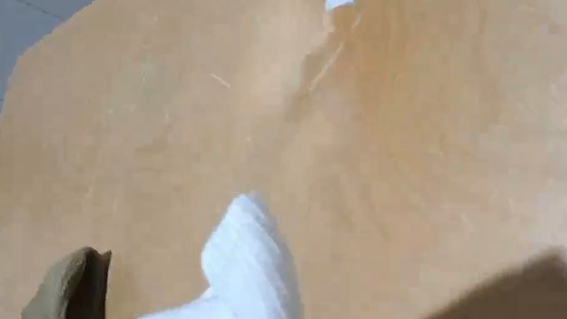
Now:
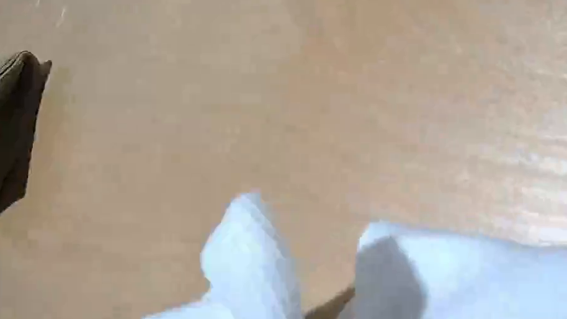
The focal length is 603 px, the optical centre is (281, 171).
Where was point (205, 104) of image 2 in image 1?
hidden
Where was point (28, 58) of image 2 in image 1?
[90, 253]
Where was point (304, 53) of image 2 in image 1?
[334, 235]
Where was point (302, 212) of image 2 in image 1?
out of view
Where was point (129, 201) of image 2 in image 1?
out of view
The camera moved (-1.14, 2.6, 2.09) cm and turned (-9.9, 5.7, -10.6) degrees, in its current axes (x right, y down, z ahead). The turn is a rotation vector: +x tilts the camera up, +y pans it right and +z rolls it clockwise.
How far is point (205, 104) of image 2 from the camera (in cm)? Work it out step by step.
In image 1: hidden, so can't triangulate
Depth by eye ≈ 22.9 cm
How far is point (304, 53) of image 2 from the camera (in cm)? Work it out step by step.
In image 1: (334, 235)
Lens distortion: small
Corrected for the turn = (334, 235) rotated by (9.9, -5.7, 10.6) degrees = (271, 134)
Parallax in y = 134 − 53 = 81 px
Pixels from centre = 134 − 171 = -37 px
Depth = (focal length × move down − pixels from centre × move ahead) ÷ parallax = (603 × 2.6 − (-37) × 2.09) ÷ 81 = (1567.8 − (-77.33)) ÷ 81 = 1645.13 ÷ 81 = 20.3 cm
